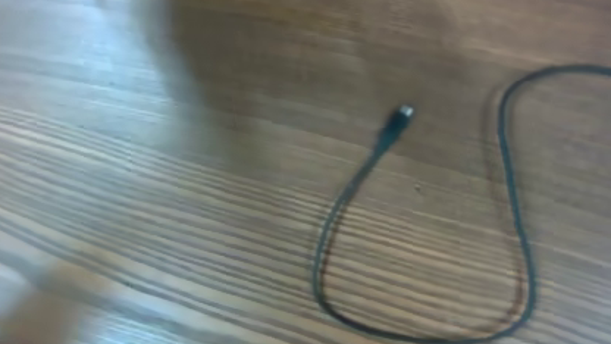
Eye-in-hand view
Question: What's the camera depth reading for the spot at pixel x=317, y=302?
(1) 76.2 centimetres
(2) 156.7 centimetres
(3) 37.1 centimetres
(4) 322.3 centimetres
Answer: 3

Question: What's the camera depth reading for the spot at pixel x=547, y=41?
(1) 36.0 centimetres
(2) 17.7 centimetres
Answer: 1

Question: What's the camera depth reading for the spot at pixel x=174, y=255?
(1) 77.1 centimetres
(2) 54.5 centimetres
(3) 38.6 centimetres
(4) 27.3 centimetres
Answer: 3

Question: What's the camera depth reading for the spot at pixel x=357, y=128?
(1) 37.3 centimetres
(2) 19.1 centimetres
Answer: 1

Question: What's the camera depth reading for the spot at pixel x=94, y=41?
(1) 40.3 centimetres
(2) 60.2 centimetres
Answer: 1

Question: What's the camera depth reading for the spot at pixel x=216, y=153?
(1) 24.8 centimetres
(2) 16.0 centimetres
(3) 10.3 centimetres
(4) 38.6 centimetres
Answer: 4

